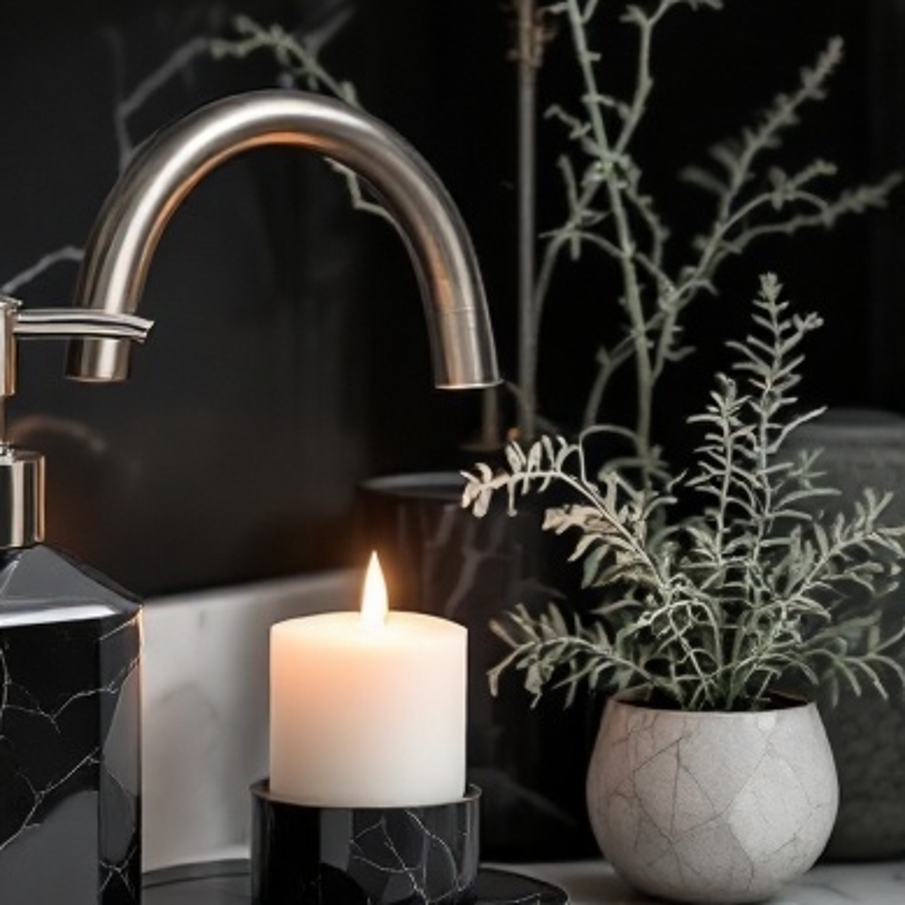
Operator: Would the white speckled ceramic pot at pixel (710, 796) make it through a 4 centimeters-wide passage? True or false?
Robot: False.
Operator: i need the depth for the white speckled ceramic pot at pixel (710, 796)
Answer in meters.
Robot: 1.248 meters.
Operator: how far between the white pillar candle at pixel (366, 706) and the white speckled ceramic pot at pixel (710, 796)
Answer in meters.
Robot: 0.123 meters.
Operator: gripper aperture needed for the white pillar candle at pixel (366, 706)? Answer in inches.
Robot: 2.3 inches.
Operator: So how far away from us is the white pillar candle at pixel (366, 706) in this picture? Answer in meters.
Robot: 1.189 meters.
